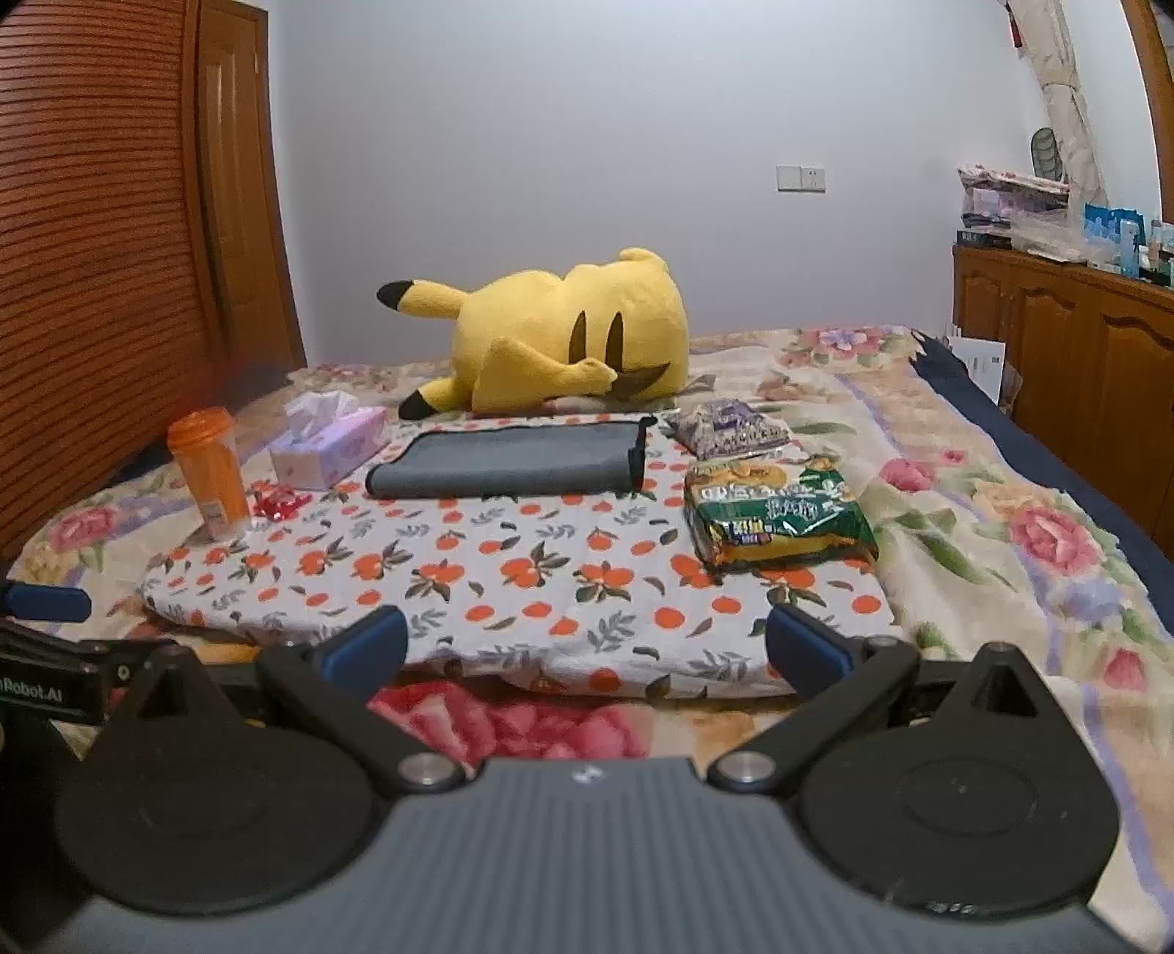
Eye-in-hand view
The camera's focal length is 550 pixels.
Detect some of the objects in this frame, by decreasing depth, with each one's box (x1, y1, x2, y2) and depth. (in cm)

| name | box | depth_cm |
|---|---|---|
| wooden door | [197, 0, 305, 368] | 163.2 |
| white light switch | [776, 165, 803, 192] | 156.2 |
| white light switch | [801, 167, 826, 192] | 154.7 |
| wooden door | [955, 248, 1008, 340] | 139.5 |
| yellow plush toy | [377, 249, 688, 420] | 79.4 |
| purple tissue box | [269, 407, 386, 489] | 59.3 |
| folded gray cloth | [366, 417, 656, 499] | 57.5 |
| red wrapped candy | [254, 484, 313, 522] | 56.1 |
| orange plastic cup | [167, 407, 250, 540] | 46.0 |
| green snack bag | [685, 449, 878, 569] | 41.1 |

